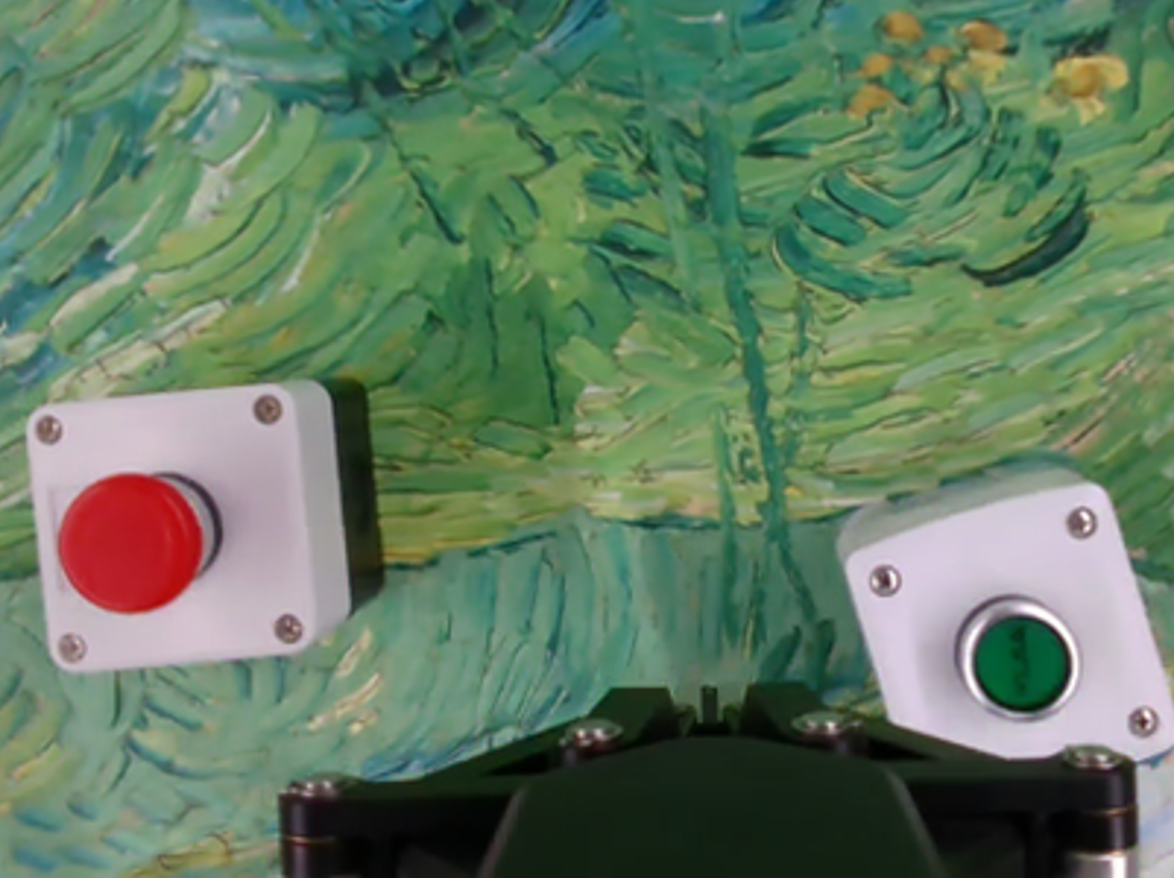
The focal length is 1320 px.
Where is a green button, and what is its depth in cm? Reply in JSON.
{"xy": [1020, 657], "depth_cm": 33.1}
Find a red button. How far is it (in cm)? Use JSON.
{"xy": [136, 542], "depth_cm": 32.9}
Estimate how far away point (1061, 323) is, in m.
0.413
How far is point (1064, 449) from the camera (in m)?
0.413
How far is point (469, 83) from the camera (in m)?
0.415
